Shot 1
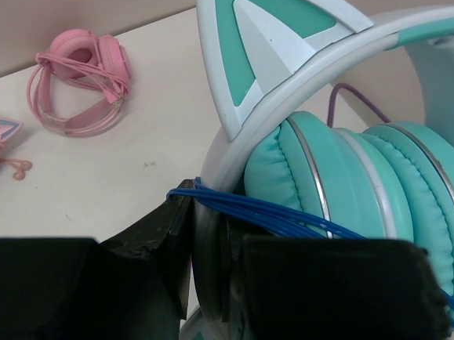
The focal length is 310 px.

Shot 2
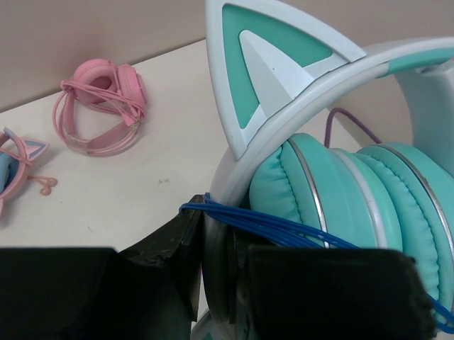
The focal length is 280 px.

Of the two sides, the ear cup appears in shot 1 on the left.
